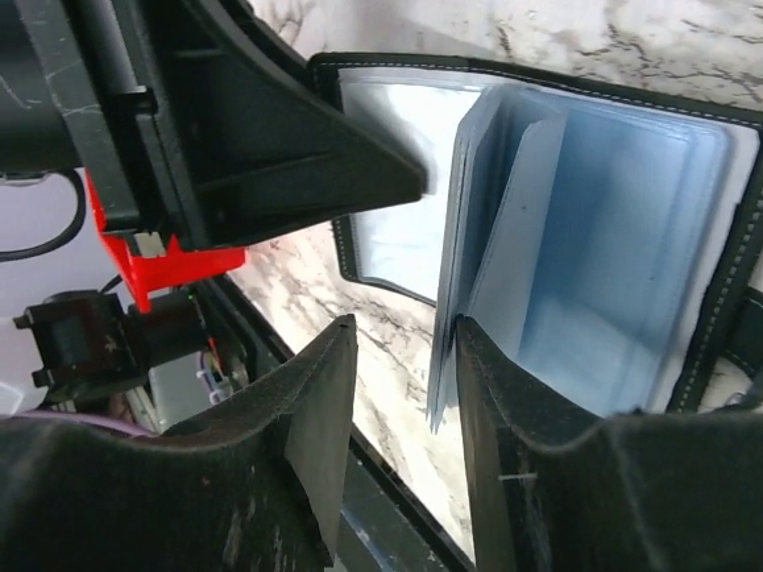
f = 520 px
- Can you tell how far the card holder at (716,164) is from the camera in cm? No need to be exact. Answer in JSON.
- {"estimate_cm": 12}
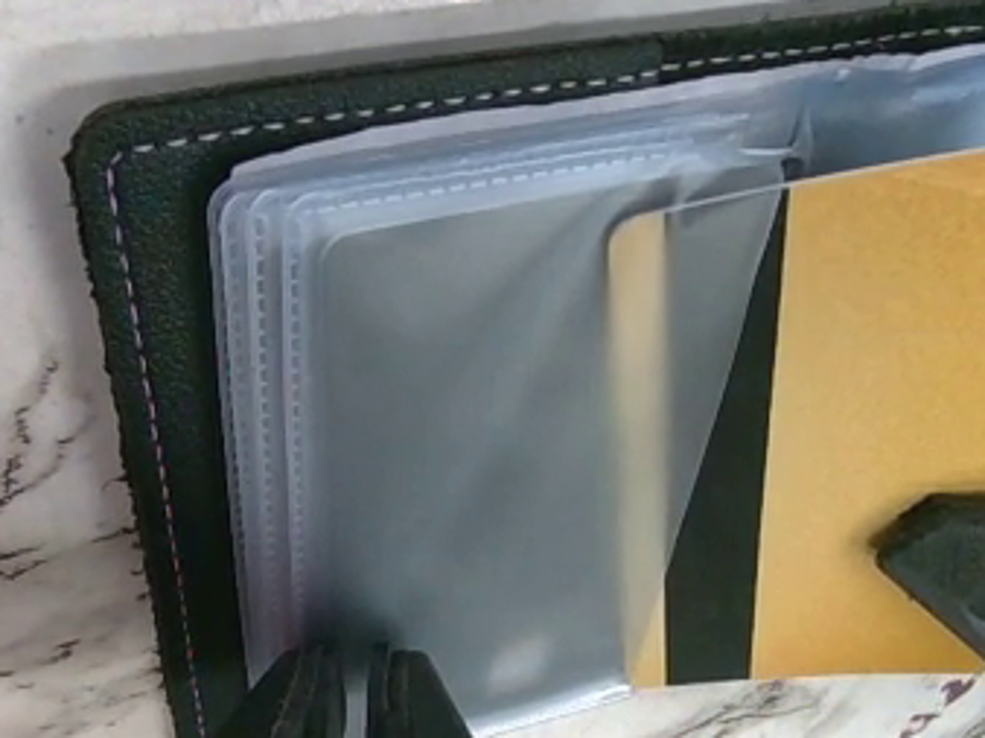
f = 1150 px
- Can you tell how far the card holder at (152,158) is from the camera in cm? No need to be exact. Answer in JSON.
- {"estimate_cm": 10}
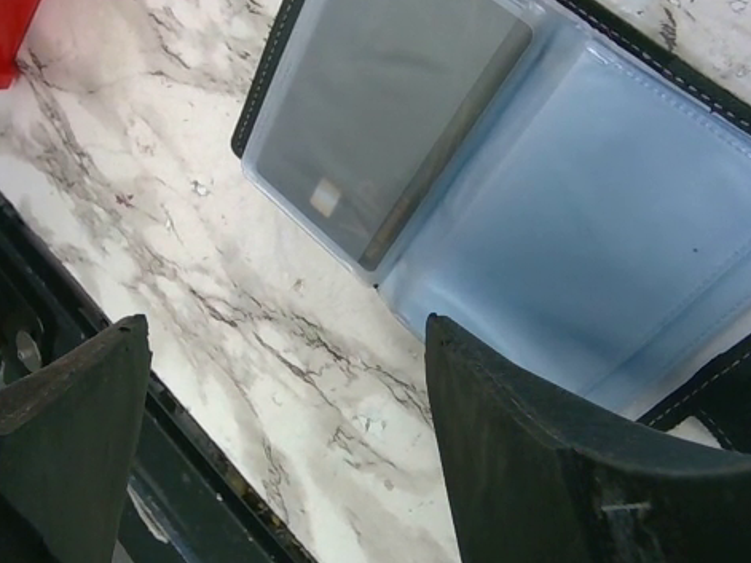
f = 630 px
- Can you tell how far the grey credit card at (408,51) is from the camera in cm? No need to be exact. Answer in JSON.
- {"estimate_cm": 16}
